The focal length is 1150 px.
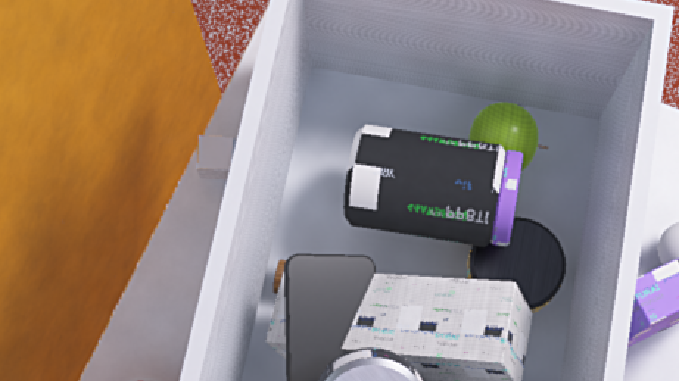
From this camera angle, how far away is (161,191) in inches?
62.35

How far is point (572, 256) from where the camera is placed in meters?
1.034

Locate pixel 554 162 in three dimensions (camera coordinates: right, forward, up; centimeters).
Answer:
(19.9, 106.0, 2.6)

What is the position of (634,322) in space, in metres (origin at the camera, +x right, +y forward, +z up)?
(0.230, 0.888, -0.103)

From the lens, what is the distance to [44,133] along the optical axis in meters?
1.138

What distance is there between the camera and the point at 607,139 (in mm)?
992

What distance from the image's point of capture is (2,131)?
1.047 meters

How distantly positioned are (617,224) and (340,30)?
11.91 inches

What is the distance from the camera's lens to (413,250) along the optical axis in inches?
40.91

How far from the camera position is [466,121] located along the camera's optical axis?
3.524ft

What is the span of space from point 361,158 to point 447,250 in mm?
144

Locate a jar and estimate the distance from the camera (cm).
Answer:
[432,186], 93.9 cm

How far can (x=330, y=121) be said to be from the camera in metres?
1.077

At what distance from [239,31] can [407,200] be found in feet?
3.356
